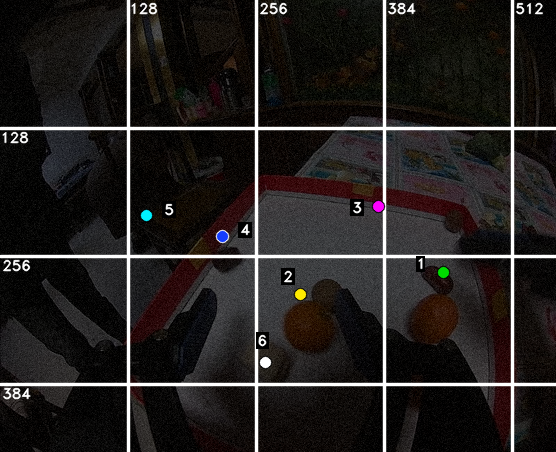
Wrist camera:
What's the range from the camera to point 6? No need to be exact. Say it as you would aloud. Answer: ninety-nine millimetres
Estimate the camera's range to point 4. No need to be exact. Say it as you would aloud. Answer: two hundred seven millimetres
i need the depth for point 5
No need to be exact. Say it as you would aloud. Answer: nine hundred twenty-nine millimetres
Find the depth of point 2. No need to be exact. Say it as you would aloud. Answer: one hundred sixty-one millimetres
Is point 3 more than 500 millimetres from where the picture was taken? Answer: no
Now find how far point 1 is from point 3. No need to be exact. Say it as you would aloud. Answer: one hundred sixteen millimetres
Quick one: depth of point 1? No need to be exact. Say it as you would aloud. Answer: one hundred thirty-four millimetres
